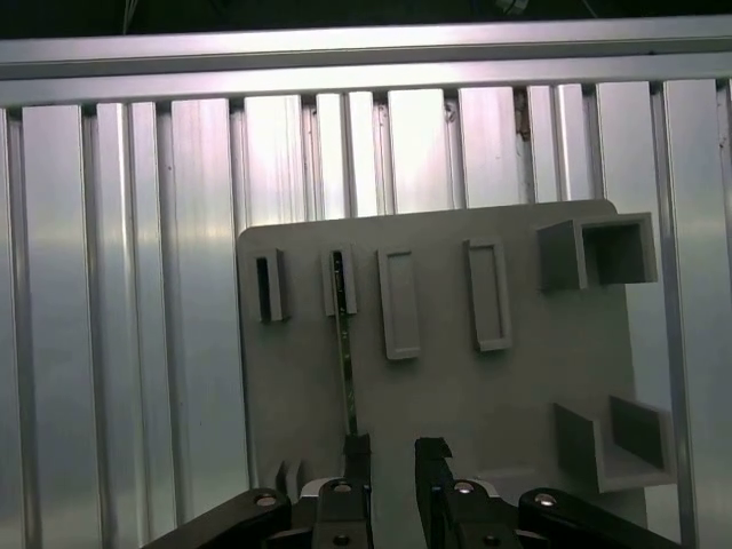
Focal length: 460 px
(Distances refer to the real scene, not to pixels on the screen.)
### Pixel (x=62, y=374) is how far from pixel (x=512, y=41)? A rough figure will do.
308 mm

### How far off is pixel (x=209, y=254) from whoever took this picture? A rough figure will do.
246 mm

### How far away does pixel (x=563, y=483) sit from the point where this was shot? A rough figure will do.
240 mm

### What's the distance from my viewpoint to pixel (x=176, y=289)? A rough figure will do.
246 mm

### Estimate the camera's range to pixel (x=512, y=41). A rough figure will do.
254 mm

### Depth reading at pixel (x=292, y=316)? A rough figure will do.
238 mm

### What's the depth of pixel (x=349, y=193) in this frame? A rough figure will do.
250 mm

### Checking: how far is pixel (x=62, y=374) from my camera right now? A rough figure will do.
240 mm

